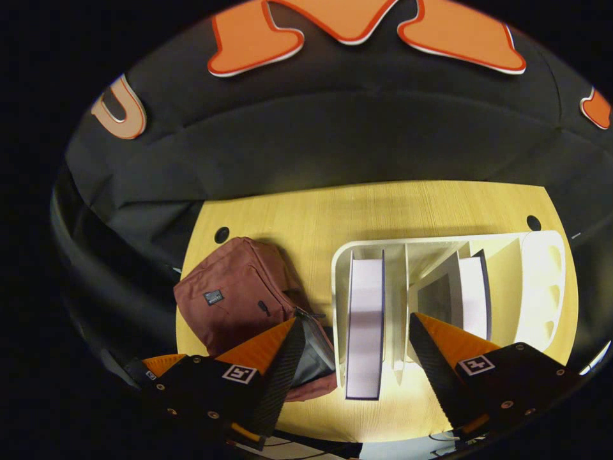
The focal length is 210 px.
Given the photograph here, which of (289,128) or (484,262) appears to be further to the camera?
(289,128)

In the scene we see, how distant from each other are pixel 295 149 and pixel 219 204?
0.372m

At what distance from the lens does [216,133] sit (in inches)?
11.54

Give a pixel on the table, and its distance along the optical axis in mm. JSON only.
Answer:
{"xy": [334, 210], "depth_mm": 480}

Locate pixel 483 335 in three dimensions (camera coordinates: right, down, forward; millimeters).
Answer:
(146, 105, 103)

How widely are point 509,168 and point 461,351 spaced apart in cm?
48.1

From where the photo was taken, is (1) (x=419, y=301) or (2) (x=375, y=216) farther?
(2) (x=375, y=216)

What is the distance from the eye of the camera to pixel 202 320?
36.4cm

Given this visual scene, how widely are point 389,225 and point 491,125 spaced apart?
31.7 centimetres

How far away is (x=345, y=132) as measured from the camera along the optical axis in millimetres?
286

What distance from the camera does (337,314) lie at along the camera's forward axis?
0.236m

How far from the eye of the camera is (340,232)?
1.467 feet

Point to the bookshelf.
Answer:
(537, 281)

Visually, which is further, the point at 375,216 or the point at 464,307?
the point at 375,216

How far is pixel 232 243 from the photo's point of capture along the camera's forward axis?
1.275ft

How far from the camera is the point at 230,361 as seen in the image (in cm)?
8.3

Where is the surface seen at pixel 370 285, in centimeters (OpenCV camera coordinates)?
(5.2, 5.3, 15.8)

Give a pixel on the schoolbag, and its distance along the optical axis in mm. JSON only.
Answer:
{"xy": [231, 299], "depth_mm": 365}

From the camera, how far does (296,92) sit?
0.211 m

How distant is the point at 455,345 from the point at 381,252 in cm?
17.5
